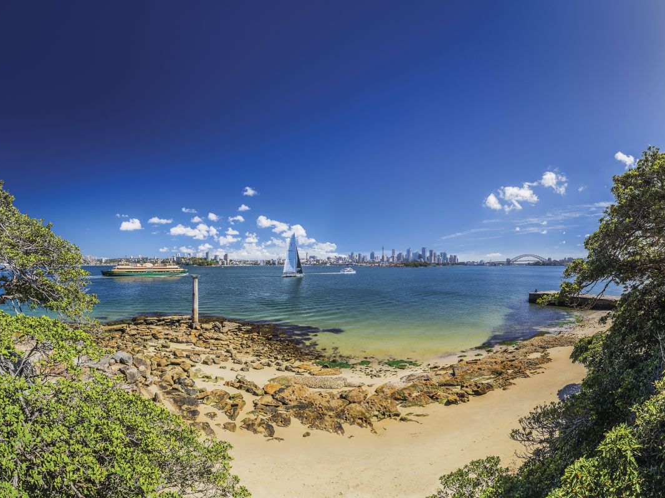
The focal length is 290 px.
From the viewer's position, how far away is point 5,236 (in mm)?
6336

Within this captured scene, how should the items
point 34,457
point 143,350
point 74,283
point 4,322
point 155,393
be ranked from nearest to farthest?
point 34,457 < point 4,322 < point 74,283 < point 155,393 < point 143,350

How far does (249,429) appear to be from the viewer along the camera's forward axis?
9.36 m

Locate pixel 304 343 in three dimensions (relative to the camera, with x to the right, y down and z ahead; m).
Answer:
(-2.17, 7.25, 21.97)

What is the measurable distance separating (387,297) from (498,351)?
1112 inches

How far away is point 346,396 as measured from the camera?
39.1ft

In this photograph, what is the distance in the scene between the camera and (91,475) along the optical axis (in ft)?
10.0

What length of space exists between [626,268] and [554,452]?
165 inches

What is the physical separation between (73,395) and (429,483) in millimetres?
7911

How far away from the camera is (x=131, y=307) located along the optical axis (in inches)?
1393

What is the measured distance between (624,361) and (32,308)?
40.9 feet

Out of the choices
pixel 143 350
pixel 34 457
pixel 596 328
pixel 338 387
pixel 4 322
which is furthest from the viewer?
pixel 596 328

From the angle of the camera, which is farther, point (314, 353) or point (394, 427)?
point (314, 353)

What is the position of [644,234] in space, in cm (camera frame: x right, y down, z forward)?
(655, -28, 622)

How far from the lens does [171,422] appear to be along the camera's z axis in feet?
14.6

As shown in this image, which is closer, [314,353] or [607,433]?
[607,433]

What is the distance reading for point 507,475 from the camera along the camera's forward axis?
190 inches

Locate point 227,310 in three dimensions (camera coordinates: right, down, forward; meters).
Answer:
(-12.87, 7.54, 34.81)

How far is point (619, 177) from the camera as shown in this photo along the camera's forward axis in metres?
7.04

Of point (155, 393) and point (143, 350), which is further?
point (143, 350)

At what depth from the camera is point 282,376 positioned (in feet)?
47.1

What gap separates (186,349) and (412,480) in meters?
15.8

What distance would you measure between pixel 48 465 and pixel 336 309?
3349cm
